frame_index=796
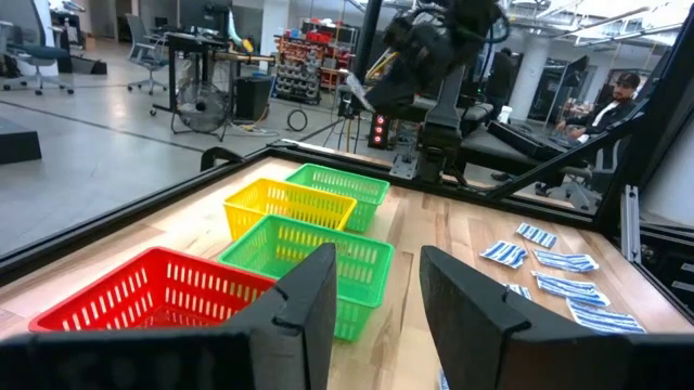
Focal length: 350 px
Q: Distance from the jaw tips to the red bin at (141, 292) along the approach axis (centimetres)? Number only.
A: 16.5
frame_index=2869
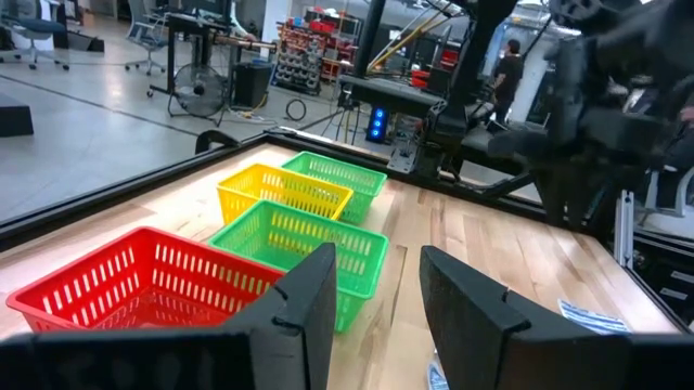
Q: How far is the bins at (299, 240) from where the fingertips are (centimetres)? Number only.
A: 37.2
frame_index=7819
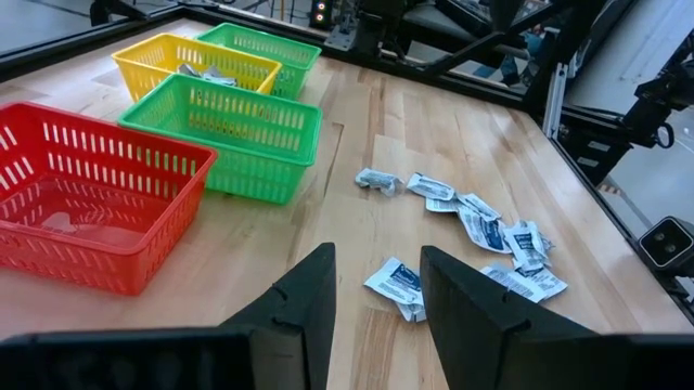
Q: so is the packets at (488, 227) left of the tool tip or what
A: No
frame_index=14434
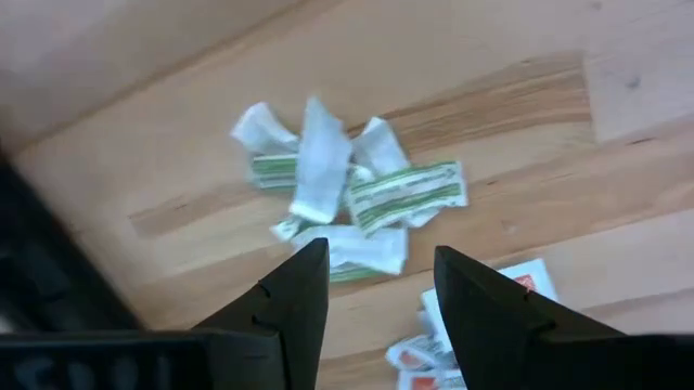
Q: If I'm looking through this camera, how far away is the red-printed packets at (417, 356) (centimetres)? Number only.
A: 19.8
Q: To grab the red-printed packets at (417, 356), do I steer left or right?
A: right
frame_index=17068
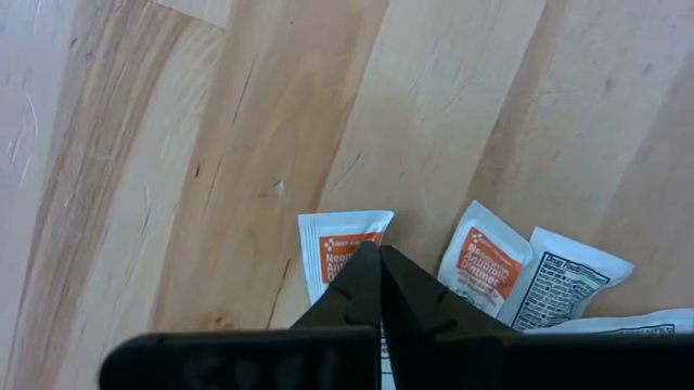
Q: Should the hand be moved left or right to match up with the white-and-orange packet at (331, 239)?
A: left
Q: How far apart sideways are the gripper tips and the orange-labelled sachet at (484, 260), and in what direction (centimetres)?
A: right by 3.3
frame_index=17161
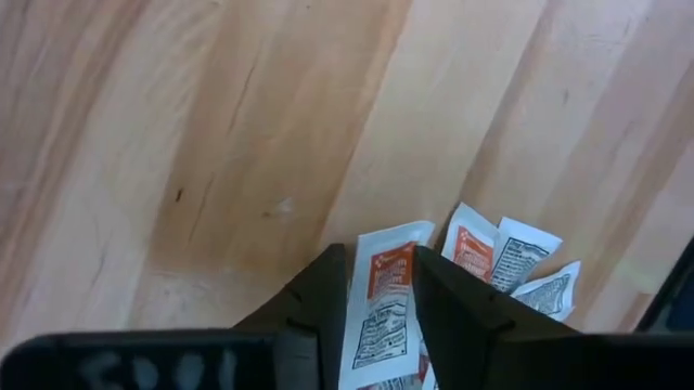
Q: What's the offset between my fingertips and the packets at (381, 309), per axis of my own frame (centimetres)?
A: right by 0.1, down by 2.2, forward by 0.5
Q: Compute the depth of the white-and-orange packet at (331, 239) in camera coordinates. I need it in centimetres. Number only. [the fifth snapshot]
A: 11.5
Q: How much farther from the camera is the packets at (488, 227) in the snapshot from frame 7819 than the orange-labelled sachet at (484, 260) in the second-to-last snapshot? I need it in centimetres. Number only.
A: 25.1
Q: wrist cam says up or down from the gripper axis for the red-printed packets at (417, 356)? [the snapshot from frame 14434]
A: down
